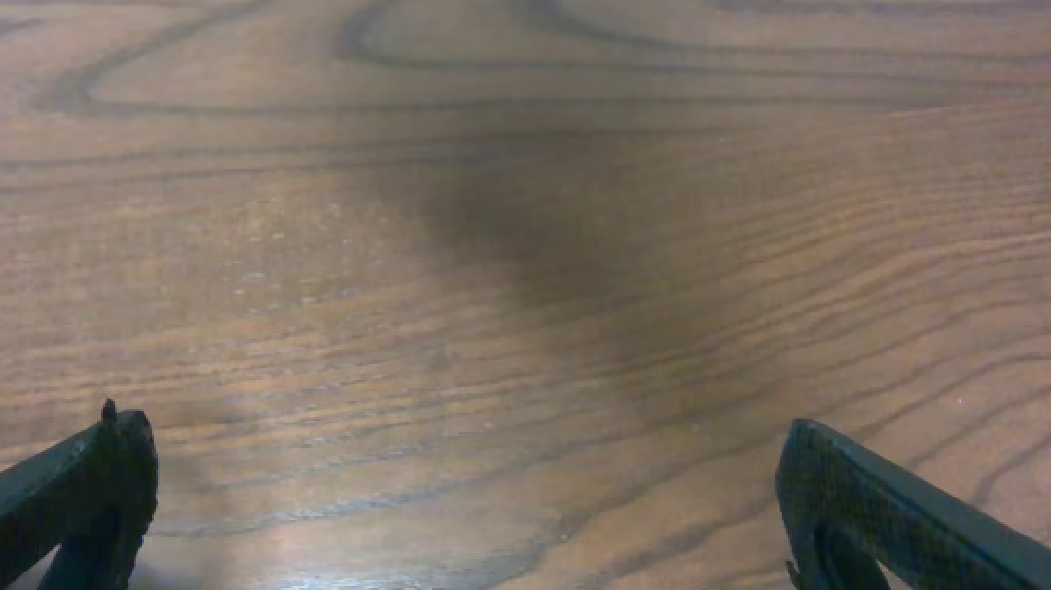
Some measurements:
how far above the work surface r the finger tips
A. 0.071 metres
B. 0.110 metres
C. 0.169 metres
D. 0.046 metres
C. 0.169 metres
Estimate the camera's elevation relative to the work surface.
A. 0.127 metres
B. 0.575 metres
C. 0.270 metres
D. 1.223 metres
C. 0.270 metres
